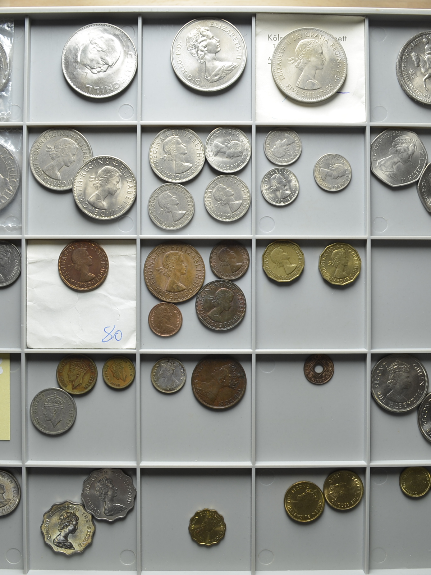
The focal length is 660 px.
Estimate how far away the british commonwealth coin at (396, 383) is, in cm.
33.8
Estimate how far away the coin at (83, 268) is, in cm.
33.8
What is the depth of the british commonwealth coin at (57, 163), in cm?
34.0
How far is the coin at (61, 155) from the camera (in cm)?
34.0
